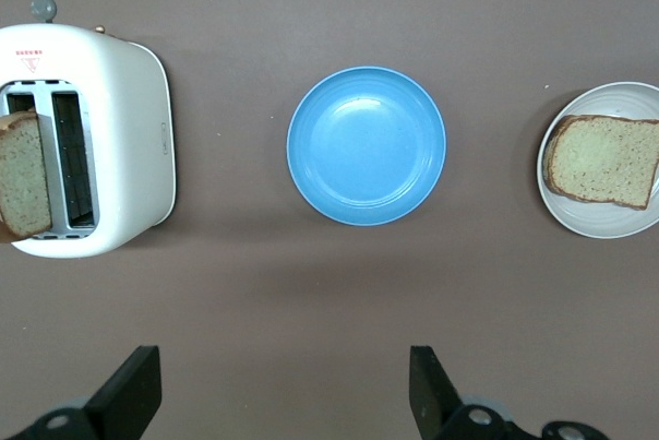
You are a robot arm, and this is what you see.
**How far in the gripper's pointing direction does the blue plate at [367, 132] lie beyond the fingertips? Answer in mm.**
390 mm

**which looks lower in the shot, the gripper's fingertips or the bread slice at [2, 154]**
The gripper's fingertips

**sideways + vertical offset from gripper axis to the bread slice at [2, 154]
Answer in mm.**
Left 245 mm, up 79 mm

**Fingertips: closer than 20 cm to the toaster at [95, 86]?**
No

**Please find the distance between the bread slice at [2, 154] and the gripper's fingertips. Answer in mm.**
318 mm

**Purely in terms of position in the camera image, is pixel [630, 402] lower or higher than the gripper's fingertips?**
Lower

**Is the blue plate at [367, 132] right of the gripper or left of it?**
Right

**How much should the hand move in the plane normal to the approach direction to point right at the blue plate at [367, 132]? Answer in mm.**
Right 78 mm, up 108 mm

